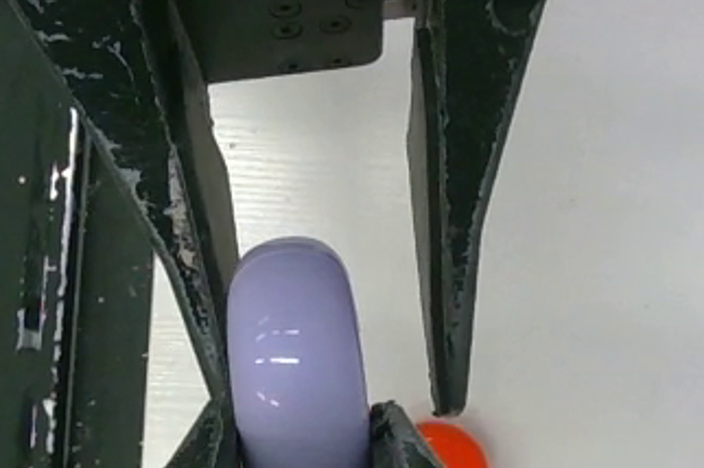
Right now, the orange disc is 23.1 cm from the gripper tips.
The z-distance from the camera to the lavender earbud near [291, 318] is 12.9 cm.
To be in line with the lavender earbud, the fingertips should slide 0.3 cm to the left.
